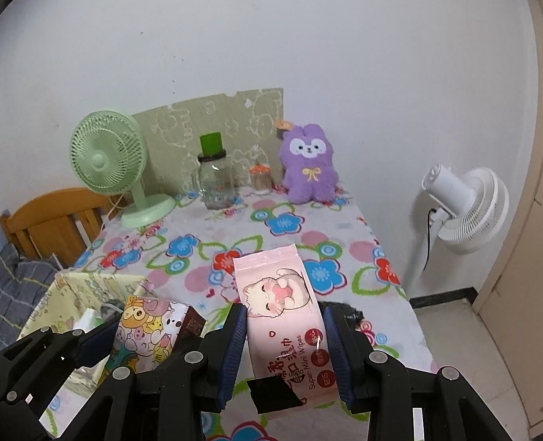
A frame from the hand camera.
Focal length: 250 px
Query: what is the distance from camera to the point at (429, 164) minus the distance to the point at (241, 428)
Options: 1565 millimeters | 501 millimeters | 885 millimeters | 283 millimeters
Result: 501 millimeters
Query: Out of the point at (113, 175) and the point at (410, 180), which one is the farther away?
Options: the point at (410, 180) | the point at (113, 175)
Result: the point at (410, 180)
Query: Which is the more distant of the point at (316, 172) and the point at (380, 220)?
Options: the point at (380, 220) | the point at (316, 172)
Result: the point at (380, 220)
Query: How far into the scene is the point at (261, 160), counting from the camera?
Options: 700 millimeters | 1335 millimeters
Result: 700 millimeters
